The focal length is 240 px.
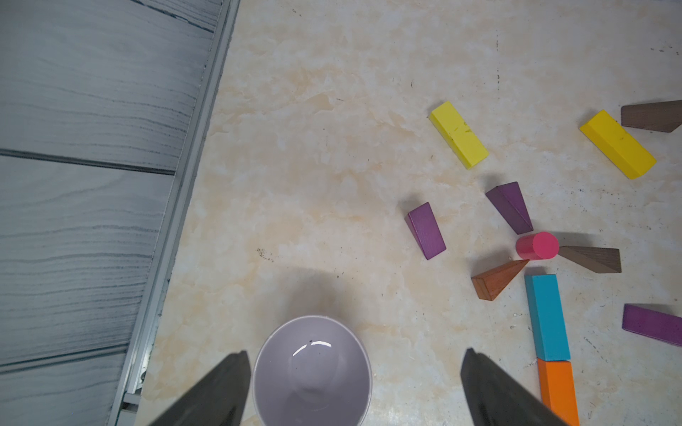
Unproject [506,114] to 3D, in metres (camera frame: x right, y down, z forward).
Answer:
(0.221, -0.147, 0.335)

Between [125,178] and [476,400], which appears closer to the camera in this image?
[476,400]

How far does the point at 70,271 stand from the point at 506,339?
0.51 metres

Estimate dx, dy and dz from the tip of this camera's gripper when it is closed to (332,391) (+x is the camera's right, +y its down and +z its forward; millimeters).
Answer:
(-19, 121, 170)

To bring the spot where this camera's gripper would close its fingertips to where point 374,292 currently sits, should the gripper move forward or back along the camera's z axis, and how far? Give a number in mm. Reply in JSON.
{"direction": "forward", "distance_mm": 203}

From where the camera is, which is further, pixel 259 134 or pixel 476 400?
pixel 259 134

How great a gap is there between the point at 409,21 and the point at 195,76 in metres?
0.35

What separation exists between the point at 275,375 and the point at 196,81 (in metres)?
0.42

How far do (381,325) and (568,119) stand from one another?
0.37 meters

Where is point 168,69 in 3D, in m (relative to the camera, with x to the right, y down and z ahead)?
(-0.263, -0.212, 0.346)

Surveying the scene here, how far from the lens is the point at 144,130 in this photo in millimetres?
326

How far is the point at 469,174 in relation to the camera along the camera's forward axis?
0.32 metres

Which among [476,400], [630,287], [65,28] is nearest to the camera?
[476,400]

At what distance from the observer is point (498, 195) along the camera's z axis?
297mm

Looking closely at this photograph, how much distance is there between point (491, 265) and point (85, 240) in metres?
0.49

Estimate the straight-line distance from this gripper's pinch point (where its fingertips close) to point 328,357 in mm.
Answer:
204

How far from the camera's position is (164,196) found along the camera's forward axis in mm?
349

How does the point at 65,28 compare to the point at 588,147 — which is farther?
the point at 588,147

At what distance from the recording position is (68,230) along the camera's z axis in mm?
266

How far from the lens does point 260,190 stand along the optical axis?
1.063 feet

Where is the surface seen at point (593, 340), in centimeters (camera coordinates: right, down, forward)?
(29.2, 12.7, 28.4)

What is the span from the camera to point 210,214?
1.055 feet

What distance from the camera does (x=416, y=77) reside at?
0.35m

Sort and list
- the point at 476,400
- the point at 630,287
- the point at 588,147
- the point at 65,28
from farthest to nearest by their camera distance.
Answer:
the point at 588,147 > the point at 630,287 > the point at 65,28 > the point at 476,400

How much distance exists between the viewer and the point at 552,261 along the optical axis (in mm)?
300

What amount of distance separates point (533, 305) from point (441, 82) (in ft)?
0.99

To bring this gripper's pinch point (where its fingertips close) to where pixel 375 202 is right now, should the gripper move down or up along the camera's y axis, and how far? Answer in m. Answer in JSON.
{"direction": "up", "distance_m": 0.080}
